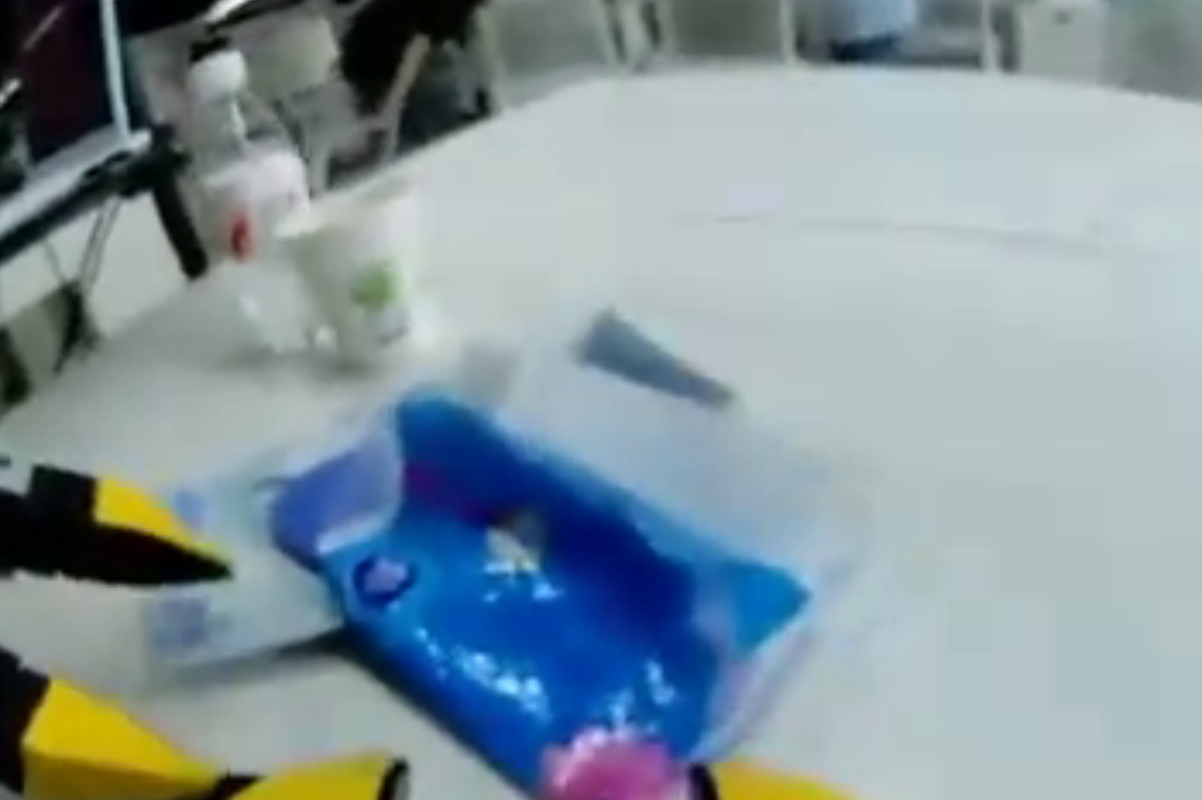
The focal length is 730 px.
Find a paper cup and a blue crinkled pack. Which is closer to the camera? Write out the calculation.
Paper cup: pixel (352, 245), depth ≈ 31.7 cm
Blue crinkled pack: pixel (551, 612), depth ≈ 18.3 cm
Comparison: 18.3 < 31.7
Closer to the camera: blue crinkled pack
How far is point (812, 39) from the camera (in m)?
2.086
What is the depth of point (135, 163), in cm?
54.5
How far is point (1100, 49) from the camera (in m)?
1.796
